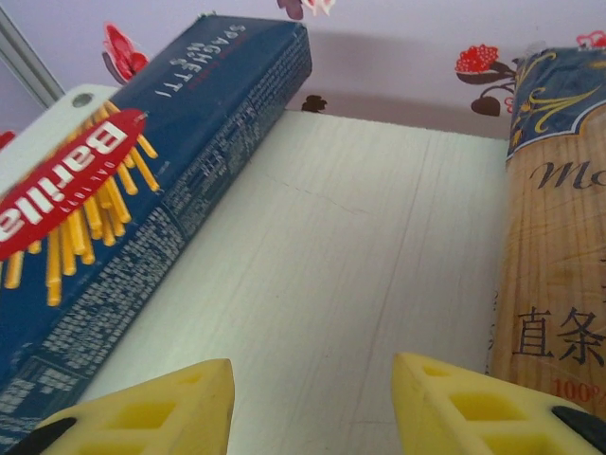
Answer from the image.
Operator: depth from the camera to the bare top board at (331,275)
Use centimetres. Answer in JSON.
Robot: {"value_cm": 14.1}
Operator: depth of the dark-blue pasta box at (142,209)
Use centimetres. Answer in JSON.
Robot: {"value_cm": 13.0}
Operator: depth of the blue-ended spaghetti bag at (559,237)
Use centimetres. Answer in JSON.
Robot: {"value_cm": 11.0}
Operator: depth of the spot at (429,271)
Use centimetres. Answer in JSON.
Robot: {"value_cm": 13.6}
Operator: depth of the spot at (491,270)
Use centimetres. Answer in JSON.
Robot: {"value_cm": 13.3}
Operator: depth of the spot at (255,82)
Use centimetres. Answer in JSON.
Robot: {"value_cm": 16.9}
